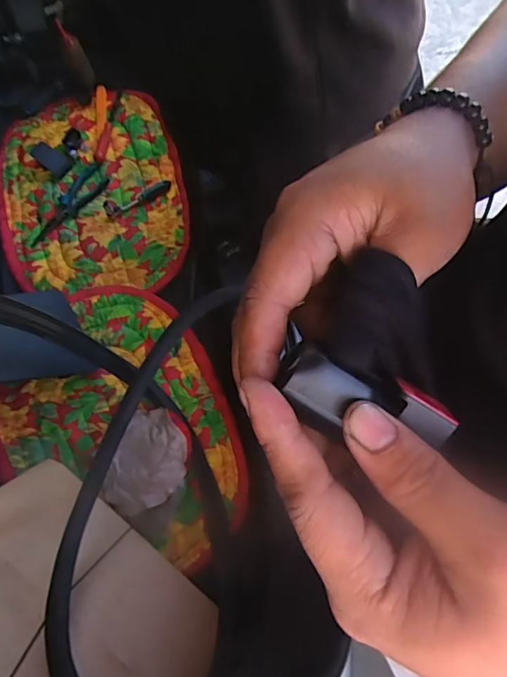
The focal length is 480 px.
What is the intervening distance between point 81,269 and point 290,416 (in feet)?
2.574

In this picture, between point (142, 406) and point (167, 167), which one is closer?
point (142, 406)

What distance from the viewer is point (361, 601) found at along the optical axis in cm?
15.1

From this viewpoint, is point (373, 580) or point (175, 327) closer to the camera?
point (373, 580)

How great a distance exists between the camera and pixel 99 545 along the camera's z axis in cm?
66.4

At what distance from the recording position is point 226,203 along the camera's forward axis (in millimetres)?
779

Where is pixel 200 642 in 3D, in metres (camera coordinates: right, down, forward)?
(-0.068, 0.389, 0.616)

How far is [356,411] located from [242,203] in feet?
2.159

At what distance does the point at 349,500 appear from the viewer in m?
0.162

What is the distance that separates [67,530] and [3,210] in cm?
60.1

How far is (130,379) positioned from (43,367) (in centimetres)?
13.0

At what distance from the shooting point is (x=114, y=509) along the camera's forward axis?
0.708 m

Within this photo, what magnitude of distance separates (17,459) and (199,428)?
286mm

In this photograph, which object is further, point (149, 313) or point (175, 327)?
point (149, 313)

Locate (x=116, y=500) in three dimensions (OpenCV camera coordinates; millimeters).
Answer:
(-203, 240, 711)

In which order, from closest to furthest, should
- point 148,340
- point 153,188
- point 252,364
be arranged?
point 252,364
point 148,340
point 153,188

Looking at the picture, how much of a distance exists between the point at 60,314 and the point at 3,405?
17.1 centimetres

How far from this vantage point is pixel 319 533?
0.157 m

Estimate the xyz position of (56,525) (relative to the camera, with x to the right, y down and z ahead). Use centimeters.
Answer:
(-26.9, 25.5, 65.7)

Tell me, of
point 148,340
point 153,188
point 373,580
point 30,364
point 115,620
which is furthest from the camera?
point 153,188

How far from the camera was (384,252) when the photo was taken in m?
0.181

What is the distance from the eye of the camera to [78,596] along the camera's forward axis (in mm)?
603

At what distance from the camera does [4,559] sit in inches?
23.83
